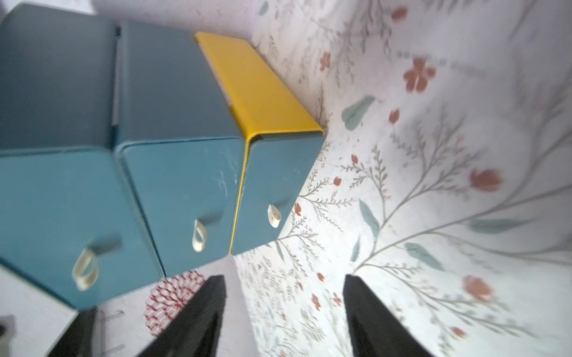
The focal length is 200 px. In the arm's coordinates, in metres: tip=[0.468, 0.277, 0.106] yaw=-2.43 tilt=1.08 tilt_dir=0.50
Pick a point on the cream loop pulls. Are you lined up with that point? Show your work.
Cream loop pulls: at (197, 235)
Where the gripper would land if lowered straight down: (401, 236)
Offset right in the picture ≈ -0.107 m
Offset up in the picture ≈ -0.023 m
Picture right, in the arm's axes = (cos(yaw), sin(yaw)) = (cos(-2.43), sin(-2.43)) = (-0.757, -0.653)
Picture up, in the arm's axes = (-sin(yaw), cos(yaw)) = (0.653, -0.757)
Move = offset right × picture right + offset up × picture up = -0.107 × (-0.757, -0.653) + (-0.023) × (0.653, -0.757) = (0.066, 0.087) m
Target = tip + move = (0.468, 0.277) + (0.066, 0.087) = (0.534, 0.364) m
Distance to move = √(0.066² + 0.087²) = 0.109 m
Lined up (within 0.02 m)? 0.109 ≥ 0.02, so no
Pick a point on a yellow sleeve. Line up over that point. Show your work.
Yellow sleeve: at (259, 89)
Where the gripper would land if lowered straight down: (401, 236)
Offset right in the picture ≈ -0.117 m
Offset up in the picture ≈ 0.094 m
Picture right, in the arm's axes = (cos(yaw), sin(yaw)) = (cos(-2.43), sin(-2.43)) = (-0.757, -0.653)
Picture up, in the arm's axes = (-sin(yaw), cos(yaw)) = (0.653, -0.757)
Move = offset right × picture right + offset up × picture up = -0.117 × (-0.757, -0.653) + 0.094 × (0.653, -0.757) = (0.150, 0.005) m
Target = tip + move = (0.468, 0.277) + (0.150, 0.005) = (0.618, 0.282) m
Distance to move = √(0.150² + 0.005²) = 0.150 m
Lined up to begin with (within 0.02 m)? 0.150 ≥ 0.02, so no
